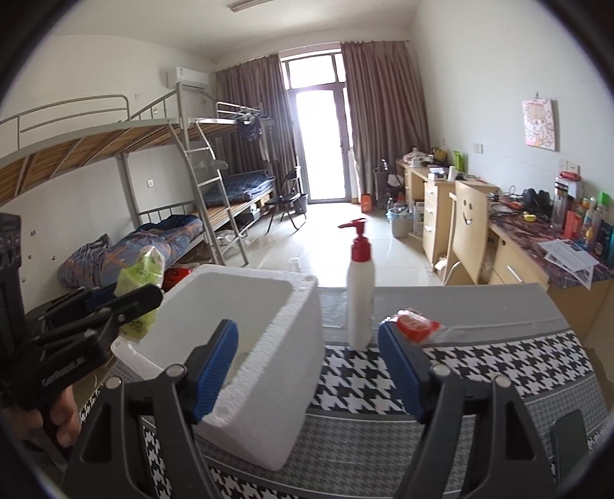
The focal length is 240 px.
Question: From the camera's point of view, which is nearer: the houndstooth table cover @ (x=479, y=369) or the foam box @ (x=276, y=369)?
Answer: the foam box

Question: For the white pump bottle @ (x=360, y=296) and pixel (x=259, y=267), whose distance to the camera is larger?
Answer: pixel (x=259, y=267)

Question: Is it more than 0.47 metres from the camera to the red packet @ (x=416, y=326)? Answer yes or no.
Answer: no

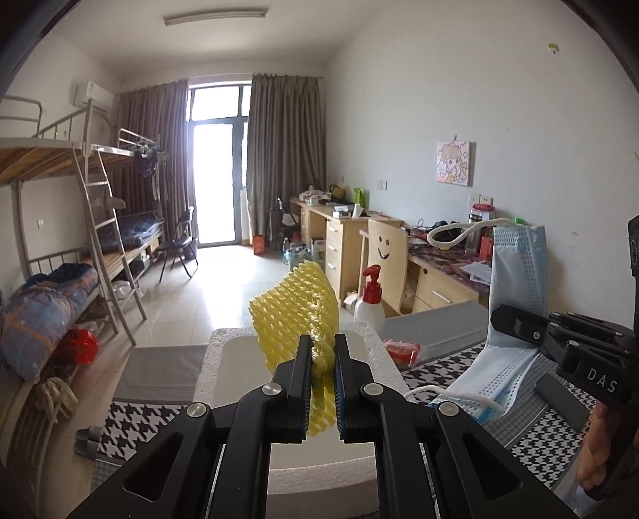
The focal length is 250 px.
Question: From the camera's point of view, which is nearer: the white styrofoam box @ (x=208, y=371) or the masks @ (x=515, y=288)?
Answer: the masks

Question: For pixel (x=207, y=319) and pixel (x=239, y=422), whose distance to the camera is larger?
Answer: pixel (x=207, y=319)

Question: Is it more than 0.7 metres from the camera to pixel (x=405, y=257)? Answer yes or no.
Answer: yes

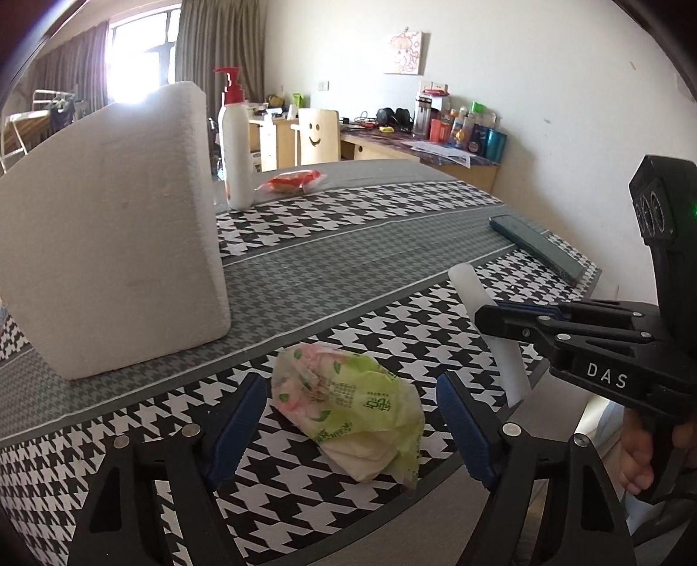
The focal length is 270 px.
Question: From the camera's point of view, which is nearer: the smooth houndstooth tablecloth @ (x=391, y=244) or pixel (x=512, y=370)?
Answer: pixel (x=512, y=370)

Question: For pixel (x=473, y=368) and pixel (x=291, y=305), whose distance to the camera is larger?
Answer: pixel (x=291, y=305)

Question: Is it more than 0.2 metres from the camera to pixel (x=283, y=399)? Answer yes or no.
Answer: no

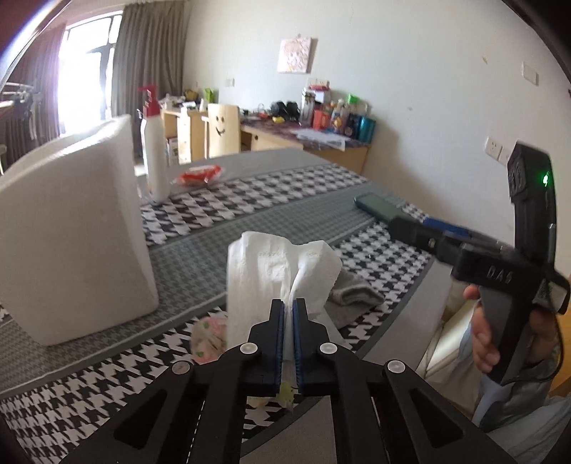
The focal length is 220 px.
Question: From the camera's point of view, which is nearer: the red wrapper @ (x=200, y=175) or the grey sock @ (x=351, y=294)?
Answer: the grey sock

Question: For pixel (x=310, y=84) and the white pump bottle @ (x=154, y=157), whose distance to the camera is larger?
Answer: pixel (x=310, y=84)

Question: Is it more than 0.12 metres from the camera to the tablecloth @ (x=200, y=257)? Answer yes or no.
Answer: yes

